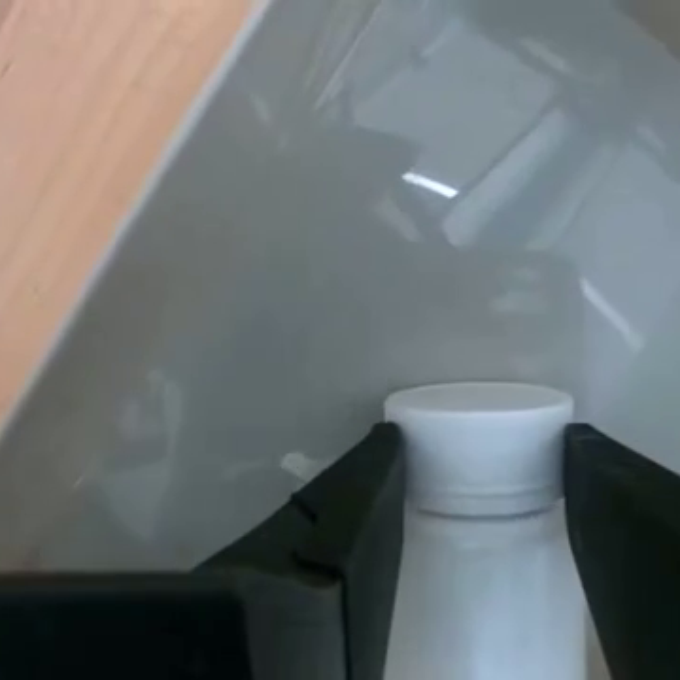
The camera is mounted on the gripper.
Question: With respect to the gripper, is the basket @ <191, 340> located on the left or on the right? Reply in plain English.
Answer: It's left for the basket @ <191, 340>.

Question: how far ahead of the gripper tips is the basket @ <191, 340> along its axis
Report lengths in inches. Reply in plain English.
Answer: Approx. 0.7 in.

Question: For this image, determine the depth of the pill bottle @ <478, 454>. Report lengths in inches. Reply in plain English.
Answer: Looks like 3.8 in.

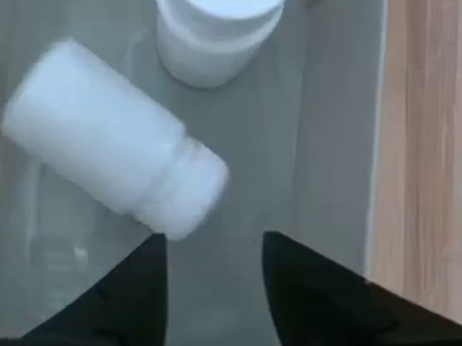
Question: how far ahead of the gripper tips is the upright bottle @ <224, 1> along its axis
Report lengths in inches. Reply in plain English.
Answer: Approx. 0.6 in.

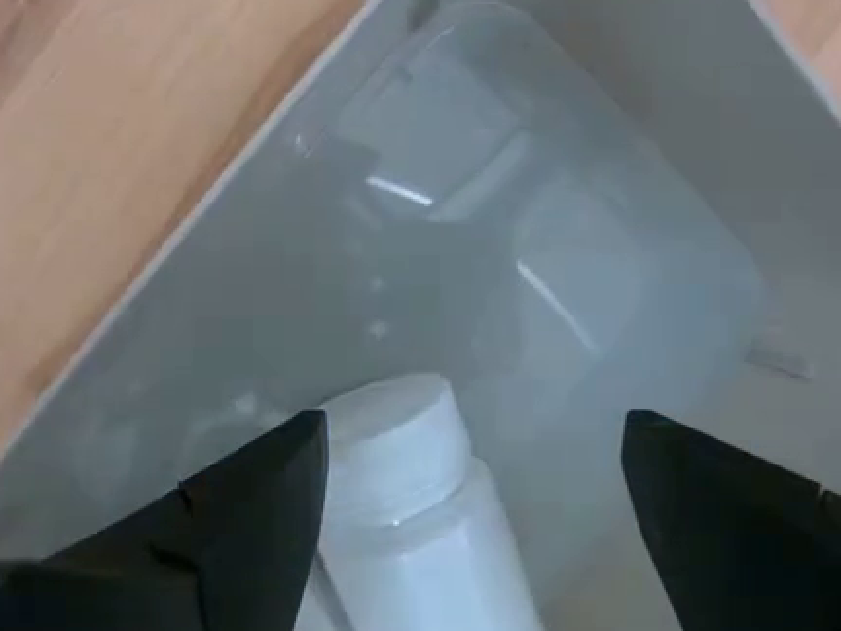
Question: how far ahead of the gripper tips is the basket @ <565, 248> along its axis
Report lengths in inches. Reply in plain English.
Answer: Approx. 2.1 in.

